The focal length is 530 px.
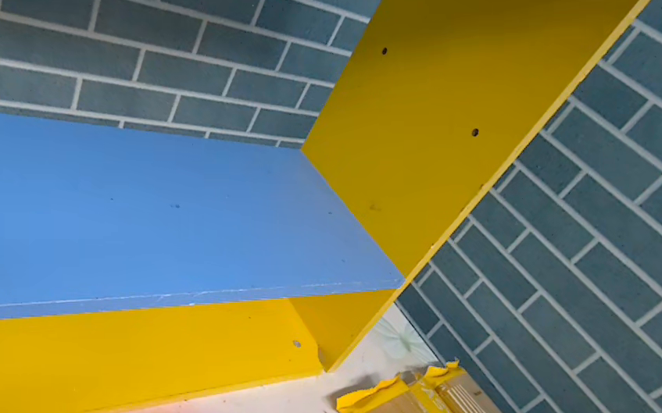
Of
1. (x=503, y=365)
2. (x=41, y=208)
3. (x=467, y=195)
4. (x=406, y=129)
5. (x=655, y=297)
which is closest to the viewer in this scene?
(x=41, y=208)

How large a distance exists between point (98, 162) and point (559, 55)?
357 millimetres

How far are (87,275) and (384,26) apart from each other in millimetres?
382

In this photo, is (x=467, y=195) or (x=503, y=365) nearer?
(x=467, y=195)

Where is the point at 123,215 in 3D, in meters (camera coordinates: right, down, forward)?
(-0.160, 0.005, 0.388)

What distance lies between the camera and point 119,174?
423 mm

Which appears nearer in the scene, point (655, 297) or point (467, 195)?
point (467, 195)

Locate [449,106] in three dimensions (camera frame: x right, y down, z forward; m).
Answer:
(0.094, -0.074, 0.532)

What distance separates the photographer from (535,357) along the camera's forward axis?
0.744 metres

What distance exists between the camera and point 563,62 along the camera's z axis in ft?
1.555

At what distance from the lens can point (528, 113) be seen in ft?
1.596

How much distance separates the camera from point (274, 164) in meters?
0.587

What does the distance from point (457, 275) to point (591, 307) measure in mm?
166

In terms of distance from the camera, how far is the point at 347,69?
0.610 m

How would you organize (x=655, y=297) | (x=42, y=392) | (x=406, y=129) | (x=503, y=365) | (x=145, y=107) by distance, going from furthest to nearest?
(x=503, y=365)
(x=655, y=297)
(x=145, y=107)
(x=406, y=129)
(x=42, y=392)

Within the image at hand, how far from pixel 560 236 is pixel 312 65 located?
1.190ft

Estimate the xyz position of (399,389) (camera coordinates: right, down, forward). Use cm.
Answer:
(7.3, 19.2, 59.7)

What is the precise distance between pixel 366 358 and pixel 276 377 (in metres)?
0.157

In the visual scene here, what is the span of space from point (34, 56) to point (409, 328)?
571 millimetres

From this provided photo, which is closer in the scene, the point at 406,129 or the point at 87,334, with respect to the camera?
the point at 87,334

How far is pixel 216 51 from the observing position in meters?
0.642

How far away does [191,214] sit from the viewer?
0.439 m

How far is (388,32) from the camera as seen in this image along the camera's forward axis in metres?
0.579
